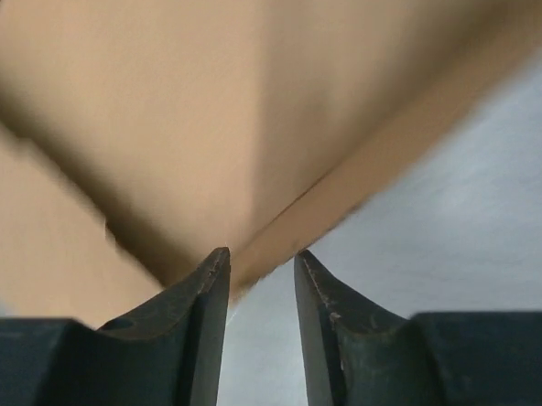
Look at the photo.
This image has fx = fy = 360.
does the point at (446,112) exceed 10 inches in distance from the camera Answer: no
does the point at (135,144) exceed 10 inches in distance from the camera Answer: no
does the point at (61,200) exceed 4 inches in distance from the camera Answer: yes
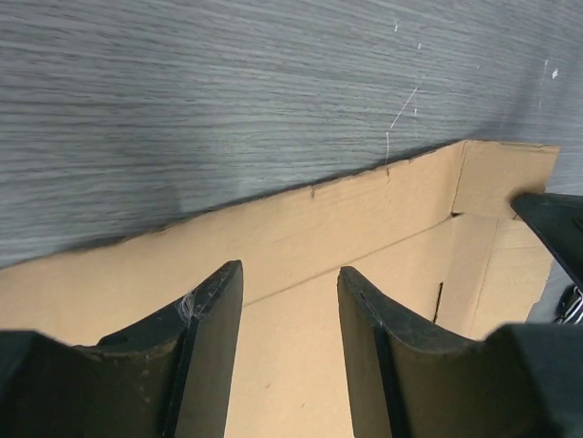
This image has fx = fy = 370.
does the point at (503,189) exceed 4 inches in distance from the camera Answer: yes
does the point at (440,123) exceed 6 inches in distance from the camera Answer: yes
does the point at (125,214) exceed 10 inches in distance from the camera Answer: no
